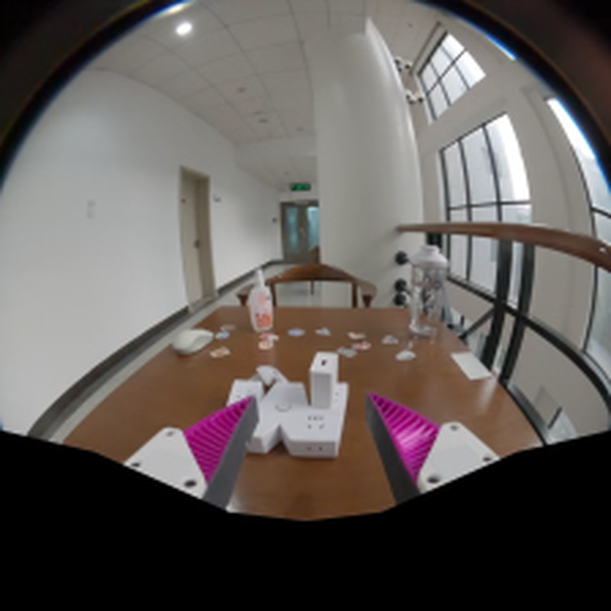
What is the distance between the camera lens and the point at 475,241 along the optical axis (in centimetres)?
396.7

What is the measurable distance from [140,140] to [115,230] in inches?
46.70

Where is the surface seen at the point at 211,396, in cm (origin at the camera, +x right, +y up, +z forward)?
(-15.0, -14.6, 33.7)

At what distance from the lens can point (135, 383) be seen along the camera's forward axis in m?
0.35

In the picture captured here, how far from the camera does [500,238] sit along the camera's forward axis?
0.43 metres

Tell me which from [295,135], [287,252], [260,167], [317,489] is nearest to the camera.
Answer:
[317,489]

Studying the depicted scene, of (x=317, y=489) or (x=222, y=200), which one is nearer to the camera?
(x=317, y=489)

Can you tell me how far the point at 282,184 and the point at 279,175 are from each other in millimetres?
1068

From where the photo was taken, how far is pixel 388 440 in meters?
0.09

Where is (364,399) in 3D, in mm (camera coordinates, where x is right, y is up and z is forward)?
(86, -140, 327)

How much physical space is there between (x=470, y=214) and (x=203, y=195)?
17.749 feet

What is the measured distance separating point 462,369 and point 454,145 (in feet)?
19.48

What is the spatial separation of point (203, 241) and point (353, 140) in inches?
132.72

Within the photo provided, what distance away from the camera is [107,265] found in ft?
5.66

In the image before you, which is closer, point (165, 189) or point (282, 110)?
point (165, 189)

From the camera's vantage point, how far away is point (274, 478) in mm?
200

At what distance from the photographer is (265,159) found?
474.3cm

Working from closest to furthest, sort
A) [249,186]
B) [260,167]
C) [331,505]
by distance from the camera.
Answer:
[331,505]
[260,167]
[249,186]

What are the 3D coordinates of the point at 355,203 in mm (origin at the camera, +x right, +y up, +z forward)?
(331, 673, 1461)

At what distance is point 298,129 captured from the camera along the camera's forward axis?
153.71 inches

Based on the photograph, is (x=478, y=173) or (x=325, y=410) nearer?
(x=325, y=410)

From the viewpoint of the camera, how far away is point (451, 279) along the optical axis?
2.586ft

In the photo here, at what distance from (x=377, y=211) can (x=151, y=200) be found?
104.35 inches
